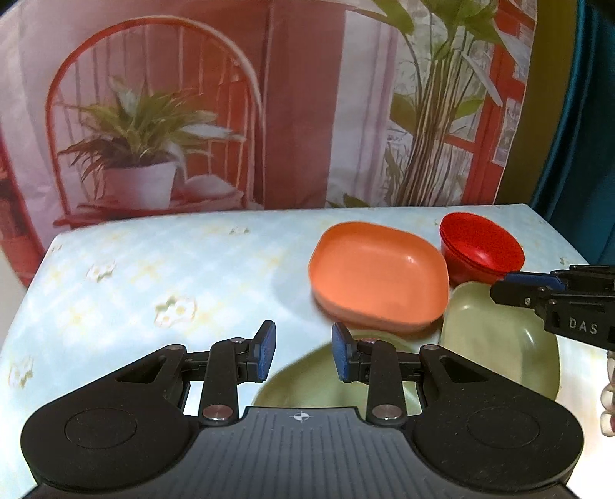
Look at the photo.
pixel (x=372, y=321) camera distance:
24cm
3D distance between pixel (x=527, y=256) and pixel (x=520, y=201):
32cm
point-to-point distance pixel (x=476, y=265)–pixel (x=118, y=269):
41cm
